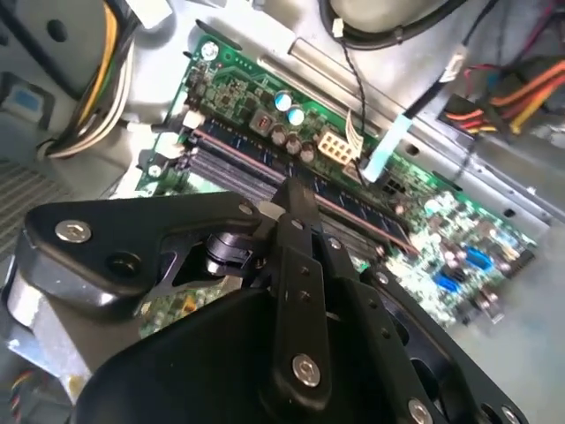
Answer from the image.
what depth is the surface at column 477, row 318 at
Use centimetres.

24.8

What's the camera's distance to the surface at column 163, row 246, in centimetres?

8.3

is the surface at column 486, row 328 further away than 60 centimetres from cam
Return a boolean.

False

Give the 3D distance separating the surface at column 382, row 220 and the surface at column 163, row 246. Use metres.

0.145

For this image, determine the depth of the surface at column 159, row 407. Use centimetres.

5.3

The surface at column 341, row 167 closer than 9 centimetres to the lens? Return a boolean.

False

